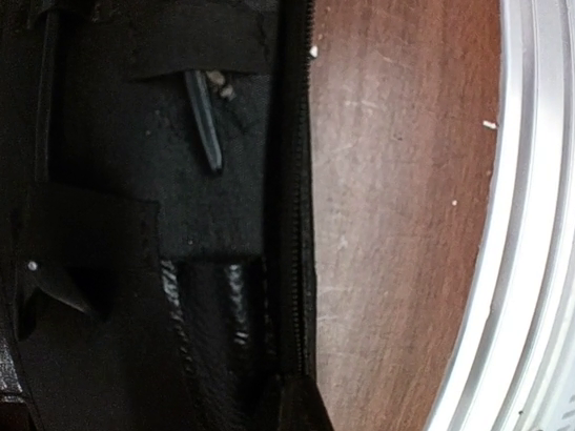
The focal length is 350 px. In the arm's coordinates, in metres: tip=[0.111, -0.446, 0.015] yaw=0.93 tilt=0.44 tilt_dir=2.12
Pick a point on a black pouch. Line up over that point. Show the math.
Black pouch: at (128, 265)
Spot straight below the gripper: (285, 378)
Gap right in the picture ≈ -0.041 m
Gap up in the picture ≈ 0.039 m
Picture right, in the arm's axes = (cos(yaw), sin(yaw)) = (cos(0.93), sin(0.93)) = (0.598, 0.802)
Picture up, in the arm's axes = (-sin(yaw), cos(yaw)) = (-0.802, 0.598)
Move = gap right × picture right + gap up × picture up = -0.041 × (0.598, 0.802) + 0.039 × (-0.802, 0.598) = (-0.056, -0.010) m
Target = tip + move = (0.111, -0.446) + (-0.056, -0.010) = (0.055, -0.456) m
Distance to move = √((-0.056)² + (-0.010)²) = 0.057 m
Lined up already (within 0.02 m)? 0.057 ≥ 0.02, so no
